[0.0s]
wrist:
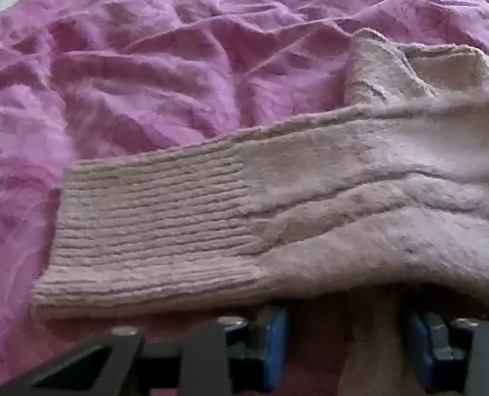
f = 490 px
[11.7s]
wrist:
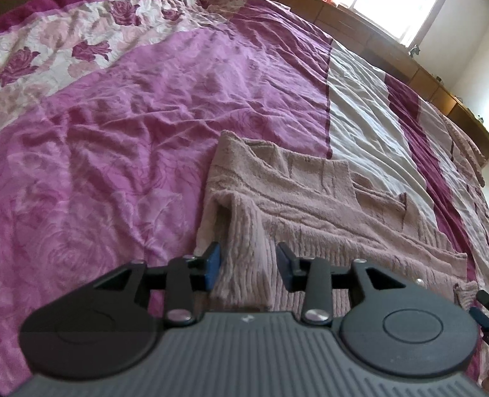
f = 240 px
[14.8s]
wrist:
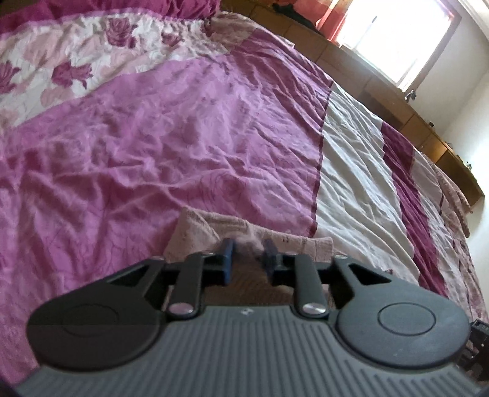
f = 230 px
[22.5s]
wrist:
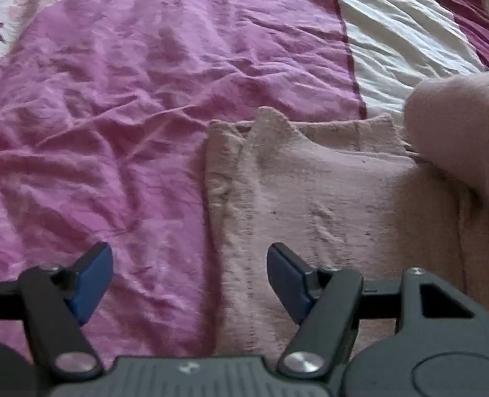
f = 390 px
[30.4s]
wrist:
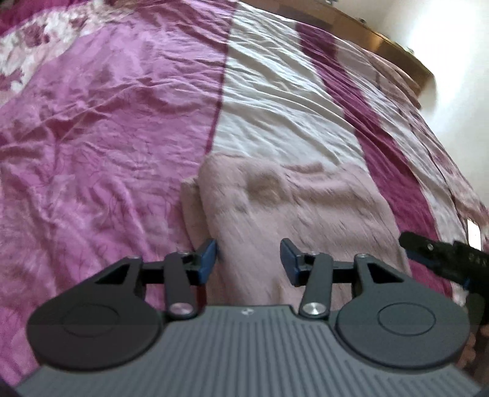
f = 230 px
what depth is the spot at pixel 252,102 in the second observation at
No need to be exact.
37 centimetres
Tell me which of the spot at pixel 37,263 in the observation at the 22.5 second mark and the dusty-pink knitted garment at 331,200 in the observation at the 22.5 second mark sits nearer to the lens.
the spot at pixel 37,263 in the observation at the 22.5 second mark
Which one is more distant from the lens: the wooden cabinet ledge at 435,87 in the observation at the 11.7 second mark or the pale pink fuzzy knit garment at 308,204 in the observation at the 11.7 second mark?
the wooden cabinet ledge
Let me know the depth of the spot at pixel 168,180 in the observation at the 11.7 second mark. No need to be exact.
22 centimetres
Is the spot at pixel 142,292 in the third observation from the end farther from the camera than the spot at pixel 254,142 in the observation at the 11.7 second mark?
no
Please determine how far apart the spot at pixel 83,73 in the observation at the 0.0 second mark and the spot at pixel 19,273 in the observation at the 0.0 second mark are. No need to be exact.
14 centimetres
